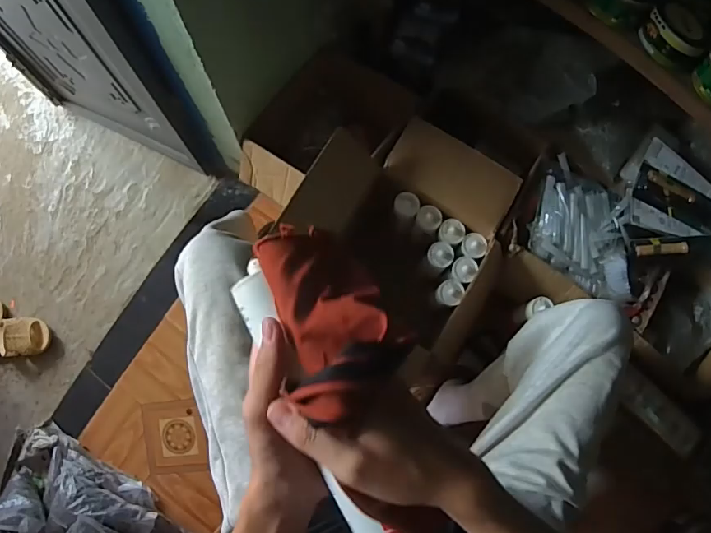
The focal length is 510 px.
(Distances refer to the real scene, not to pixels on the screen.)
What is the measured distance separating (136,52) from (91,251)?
648mm

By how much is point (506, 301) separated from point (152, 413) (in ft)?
2.626

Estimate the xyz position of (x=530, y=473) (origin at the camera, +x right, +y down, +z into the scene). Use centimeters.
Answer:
(21.1, 23.7, 53.3)

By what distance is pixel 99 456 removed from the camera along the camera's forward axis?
990mm

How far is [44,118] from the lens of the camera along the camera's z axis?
1.227 m

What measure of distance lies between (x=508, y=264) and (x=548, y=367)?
1.067 ft

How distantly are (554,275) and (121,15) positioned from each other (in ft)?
2.812

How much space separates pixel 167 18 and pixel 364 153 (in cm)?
43.9

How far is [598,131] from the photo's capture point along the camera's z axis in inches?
36.31

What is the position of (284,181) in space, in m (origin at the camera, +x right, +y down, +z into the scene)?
(-0.134, -0.163, 0.949)

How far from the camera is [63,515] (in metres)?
0.796

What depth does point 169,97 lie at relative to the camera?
835mm

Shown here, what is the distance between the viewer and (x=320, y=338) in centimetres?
29.9

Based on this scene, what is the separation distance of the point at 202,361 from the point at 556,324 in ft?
1.651

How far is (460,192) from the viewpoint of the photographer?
0.899 meters

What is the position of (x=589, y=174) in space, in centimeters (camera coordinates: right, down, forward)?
(47.9, -19.5, 94.6)

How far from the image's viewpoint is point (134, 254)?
1.153 m

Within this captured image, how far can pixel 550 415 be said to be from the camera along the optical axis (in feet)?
1.927
